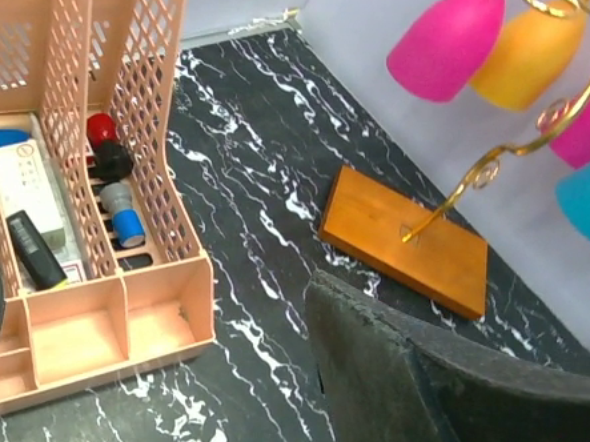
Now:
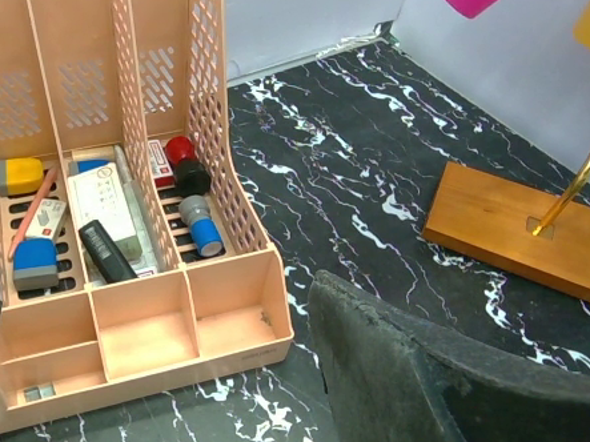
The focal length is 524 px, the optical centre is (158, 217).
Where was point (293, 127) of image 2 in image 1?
[208, 111]
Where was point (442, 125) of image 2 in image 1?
[338, 126]
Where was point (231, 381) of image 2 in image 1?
[151, 377]
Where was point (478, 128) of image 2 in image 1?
[366, 132]
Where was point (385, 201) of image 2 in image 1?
[288, 198]
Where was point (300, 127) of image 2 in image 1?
[215, 112]
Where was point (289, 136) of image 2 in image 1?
[205, 121]
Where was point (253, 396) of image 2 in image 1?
[172, 391]
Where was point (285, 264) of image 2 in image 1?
hidden
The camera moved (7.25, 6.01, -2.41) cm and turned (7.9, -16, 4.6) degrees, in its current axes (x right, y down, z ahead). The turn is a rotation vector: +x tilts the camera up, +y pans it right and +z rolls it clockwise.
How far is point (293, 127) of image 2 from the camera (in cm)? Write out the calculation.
Match in image 1: (208, 111)
Lens distortion: small
With the camera's turn undone = (208, 111) rotated by (-7.9, 16, -4.6) degrees = (355, 171)
Disparity in x = 355 - 293 = 62 px
Pixels from centre = 355 - 158 = 197 px
Depth = (focal length * move right - pixels from centre * move ahead) / disparity = (524 * 7.25 - 197 * (-2.41)) / 62 = (3799 - (-474.77)) / 62 = 4273.77 / 62 = 68.9 cm
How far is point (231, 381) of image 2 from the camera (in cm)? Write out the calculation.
Match in image 1: (151, 377)
Lens distortion: small
With the camera's turn undone = (151, 377) rotated by (-7.9, 16, -4.6) degrees = (322, 463)
Disparity in x = 322 - 231 = 91 px
Pixels from centre = 322 - 158 = 164 px
Depth = (focal length * move right - pixels from centre * move ahead) / disparity = (524 * 7.25 - 164 * (-2.41)) / 91 = (3799 - (-395.24)) / 91 = 4194.24 / 91 = 46.1 cm
